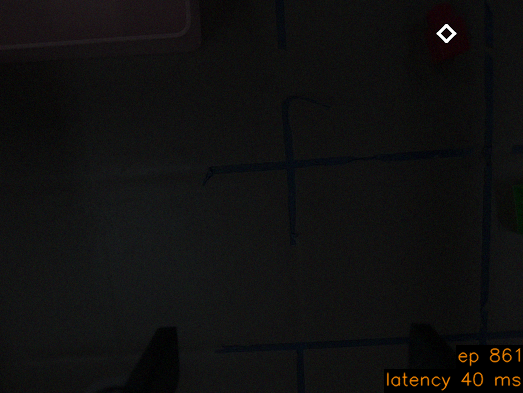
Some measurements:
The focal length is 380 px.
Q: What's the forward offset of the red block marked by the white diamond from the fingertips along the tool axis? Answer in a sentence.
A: The remaining forward travel before the fingers are even with the red block marked by the white diamond is 27.0 cm.
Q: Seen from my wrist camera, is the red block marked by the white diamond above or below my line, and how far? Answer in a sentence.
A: In the tool frame, the up-or-down offset from the tool line to the red block marked by the white diamond is 20.3 cm up.
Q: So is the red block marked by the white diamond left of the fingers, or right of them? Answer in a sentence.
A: In the photo, the red block marked by the white diamond is found to the right of the gripper.
